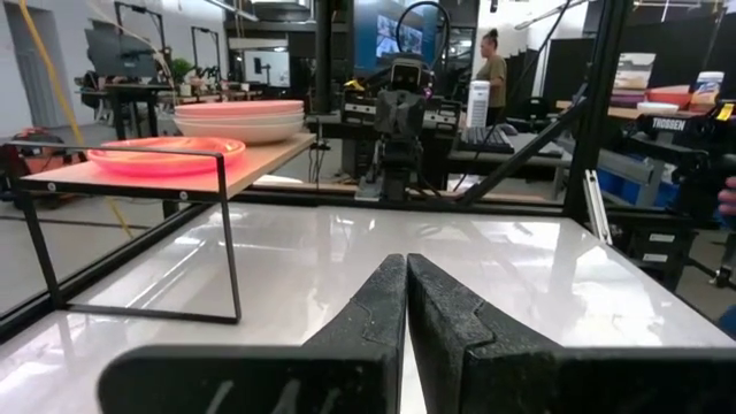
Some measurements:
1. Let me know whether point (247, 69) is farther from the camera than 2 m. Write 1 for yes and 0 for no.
1
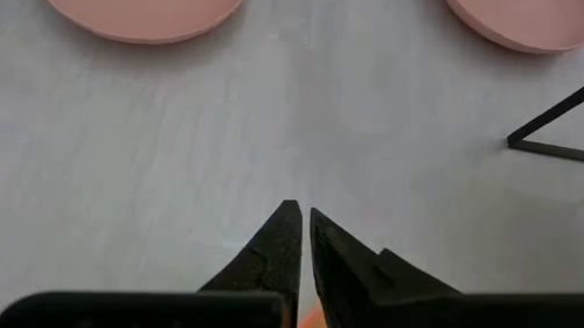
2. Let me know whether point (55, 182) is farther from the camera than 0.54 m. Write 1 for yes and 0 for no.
0
